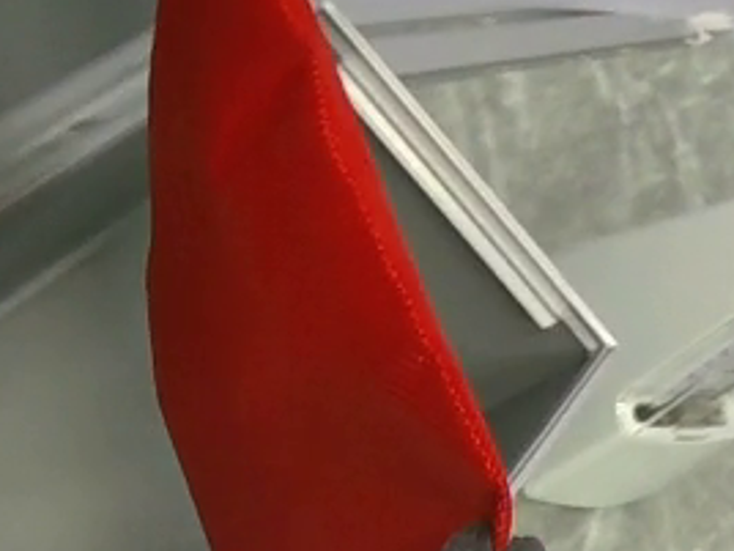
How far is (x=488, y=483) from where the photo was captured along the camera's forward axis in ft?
0.499

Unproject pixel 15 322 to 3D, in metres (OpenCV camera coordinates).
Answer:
(-0.121, 0.018, 0.400)

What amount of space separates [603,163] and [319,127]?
1.431ft

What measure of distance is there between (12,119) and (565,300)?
18.1 cm

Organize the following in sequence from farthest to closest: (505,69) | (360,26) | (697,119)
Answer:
(697,119) → (505,69) → (360,26)

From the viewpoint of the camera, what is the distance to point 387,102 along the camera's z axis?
0.370 metres

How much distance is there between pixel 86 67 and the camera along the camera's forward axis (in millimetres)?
319

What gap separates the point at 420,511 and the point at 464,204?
0.223 meters

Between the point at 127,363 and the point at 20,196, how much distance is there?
12.5 centimetres

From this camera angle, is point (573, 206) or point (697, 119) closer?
point (573, 206)

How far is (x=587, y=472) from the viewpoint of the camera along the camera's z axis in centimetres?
45.8

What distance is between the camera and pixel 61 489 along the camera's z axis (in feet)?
1.257

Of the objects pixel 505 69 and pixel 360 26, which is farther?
pixel 505 69

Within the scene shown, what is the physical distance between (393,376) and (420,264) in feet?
0.704

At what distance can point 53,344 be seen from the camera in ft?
1.324

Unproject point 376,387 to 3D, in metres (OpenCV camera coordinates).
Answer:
(0.002, 0.018, 0.171)

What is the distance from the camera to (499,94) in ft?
1.895

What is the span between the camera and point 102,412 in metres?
0.401

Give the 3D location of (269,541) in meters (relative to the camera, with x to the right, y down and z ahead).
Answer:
(-0.017, 0.047, 0.191)

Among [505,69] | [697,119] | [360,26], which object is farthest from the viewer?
[697,119]

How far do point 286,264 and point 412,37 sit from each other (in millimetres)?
389

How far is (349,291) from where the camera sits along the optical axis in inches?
6.98
